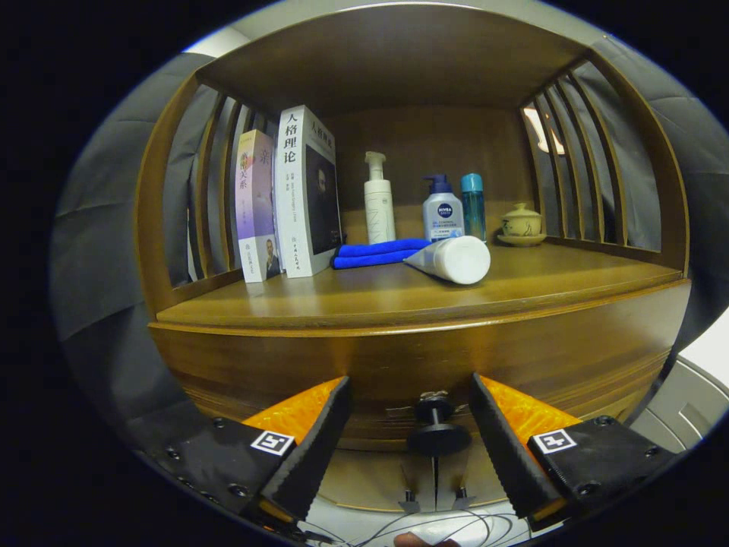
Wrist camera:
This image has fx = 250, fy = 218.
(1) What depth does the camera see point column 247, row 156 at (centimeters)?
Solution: 27 centimeters
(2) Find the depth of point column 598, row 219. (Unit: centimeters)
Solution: 23 centimeters
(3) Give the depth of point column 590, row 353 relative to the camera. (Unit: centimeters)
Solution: 12 centimeters
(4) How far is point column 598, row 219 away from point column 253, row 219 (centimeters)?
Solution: 47 centimeters
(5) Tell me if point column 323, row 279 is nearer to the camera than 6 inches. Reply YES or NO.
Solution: NO
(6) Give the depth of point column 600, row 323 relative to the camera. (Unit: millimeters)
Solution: 112 millimeters
